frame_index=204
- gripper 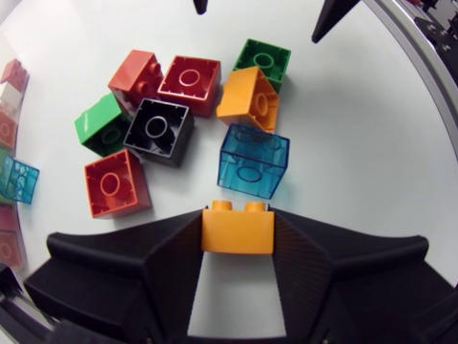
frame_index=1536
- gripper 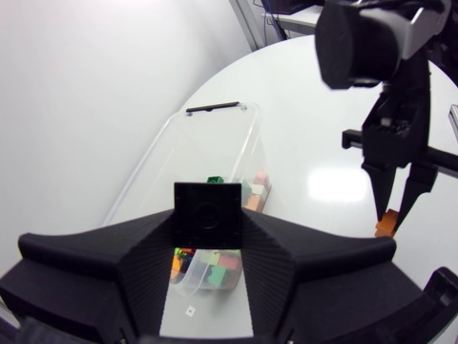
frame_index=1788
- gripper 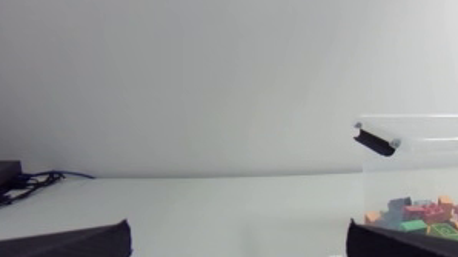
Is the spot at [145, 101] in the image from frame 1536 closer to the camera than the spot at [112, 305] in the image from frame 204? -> no
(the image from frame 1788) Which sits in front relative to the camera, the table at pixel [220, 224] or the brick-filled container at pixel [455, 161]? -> brick-filled container
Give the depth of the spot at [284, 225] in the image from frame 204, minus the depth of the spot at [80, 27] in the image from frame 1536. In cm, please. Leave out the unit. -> -32.1
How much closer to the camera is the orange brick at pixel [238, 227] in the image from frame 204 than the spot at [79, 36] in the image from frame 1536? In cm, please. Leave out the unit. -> 31.1
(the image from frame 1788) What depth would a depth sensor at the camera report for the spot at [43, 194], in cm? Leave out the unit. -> 68.9
